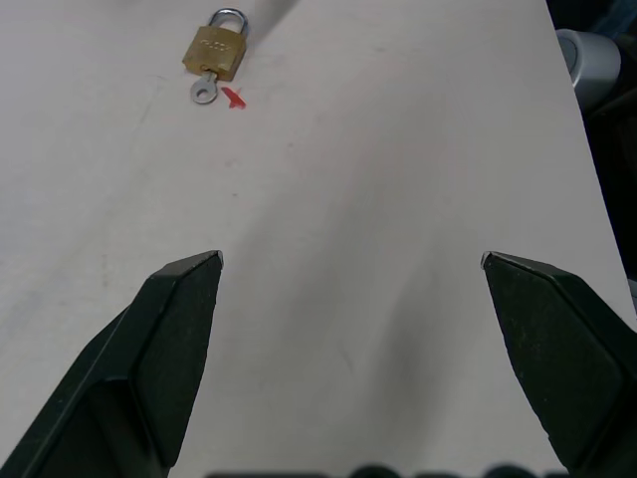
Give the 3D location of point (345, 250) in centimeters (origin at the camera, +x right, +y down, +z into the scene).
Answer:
(1.0, 0.4, 14.6)

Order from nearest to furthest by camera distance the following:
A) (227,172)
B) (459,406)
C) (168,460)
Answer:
(168,460) → (459,406) → (227,172)

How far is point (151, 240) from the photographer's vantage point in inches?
5.67

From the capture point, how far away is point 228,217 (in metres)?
0.149

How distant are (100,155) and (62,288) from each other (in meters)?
0.053

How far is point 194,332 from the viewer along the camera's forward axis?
8.2 centimetres

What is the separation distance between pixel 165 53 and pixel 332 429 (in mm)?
168

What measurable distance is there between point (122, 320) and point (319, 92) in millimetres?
135

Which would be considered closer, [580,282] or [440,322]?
[580,282]

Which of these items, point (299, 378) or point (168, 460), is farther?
point (299, 378)

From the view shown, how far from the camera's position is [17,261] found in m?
0.139

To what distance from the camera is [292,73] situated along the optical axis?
0.173m

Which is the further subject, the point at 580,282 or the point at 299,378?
the point at 299,378

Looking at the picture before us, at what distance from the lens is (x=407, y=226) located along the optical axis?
0.150m

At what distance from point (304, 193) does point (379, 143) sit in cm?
3.9

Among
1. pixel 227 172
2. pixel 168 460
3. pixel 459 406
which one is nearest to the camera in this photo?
pixel 168 460

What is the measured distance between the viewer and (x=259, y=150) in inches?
6.28

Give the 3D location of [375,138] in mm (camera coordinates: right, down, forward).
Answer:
(24, -42, 163)

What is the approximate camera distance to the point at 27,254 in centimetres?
14.0

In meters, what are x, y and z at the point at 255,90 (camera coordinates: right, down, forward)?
(-0.027, -0.065, 0.169)

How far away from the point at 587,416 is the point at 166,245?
0.131 metres

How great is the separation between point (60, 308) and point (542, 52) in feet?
0.770

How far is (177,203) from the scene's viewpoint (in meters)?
0.150
